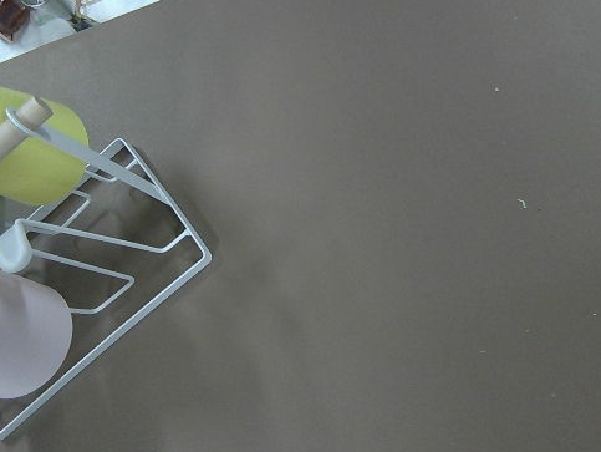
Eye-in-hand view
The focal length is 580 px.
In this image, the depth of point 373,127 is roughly 438 mm.
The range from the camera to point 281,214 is 442 mm.
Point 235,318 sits 433 mm from the camera.
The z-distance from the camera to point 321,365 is 412 mm.
